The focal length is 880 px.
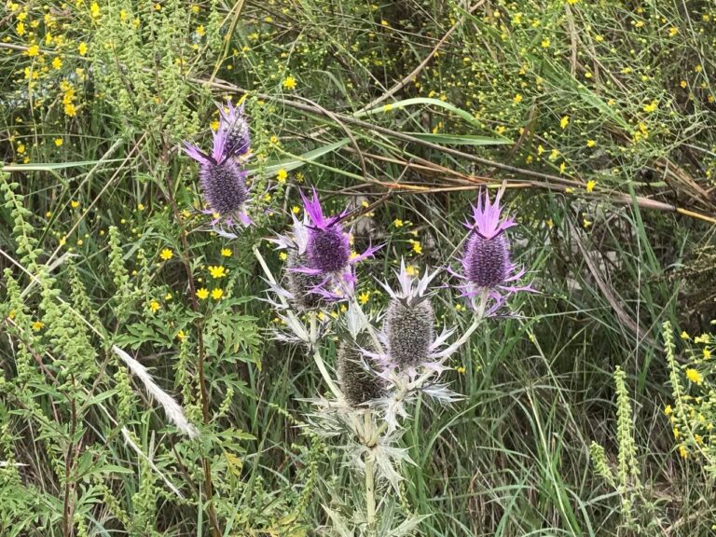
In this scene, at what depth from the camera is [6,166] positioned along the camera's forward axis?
256 cm

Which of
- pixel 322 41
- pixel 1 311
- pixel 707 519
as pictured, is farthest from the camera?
pixel 322 41

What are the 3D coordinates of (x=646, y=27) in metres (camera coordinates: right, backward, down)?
(0.92, -2.81, -0.77)

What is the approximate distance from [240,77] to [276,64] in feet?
1.44

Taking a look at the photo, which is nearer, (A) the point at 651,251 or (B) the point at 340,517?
(B) the point at 340,517

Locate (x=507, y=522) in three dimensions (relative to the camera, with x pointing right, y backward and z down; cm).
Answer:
(38, -223, 64)

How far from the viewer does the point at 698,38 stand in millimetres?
2656

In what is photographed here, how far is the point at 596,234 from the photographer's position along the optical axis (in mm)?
2945

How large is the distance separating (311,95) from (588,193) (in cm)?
109

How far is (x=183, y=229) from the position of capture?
1789mm

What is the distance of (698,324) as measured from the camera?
2719 mm

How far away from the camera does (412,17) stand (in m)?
3.38

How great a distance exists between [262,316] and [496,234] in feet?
3.65

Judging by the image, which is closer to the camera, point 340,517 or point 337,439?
point 340,517

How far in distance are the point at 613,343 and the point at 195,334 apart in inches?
49.2

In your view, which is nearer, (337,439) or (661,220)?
(337,439)

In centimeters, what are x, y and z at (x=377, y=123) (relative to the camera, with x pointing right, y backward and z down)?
(6, -292, -48)

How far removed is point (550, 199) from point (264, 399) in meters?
1.07

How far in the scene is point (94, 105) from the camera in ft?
9.98

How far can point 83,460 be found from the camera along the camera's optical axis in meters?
1.52

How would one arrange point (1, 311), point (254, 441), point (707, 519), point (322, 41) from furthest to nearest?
point (322, 41), point (254, 441), point (707, 519), point (1, 311)

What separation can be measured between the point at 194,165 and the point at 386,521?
0.86 meters

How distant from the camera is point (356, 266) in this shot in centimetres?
285
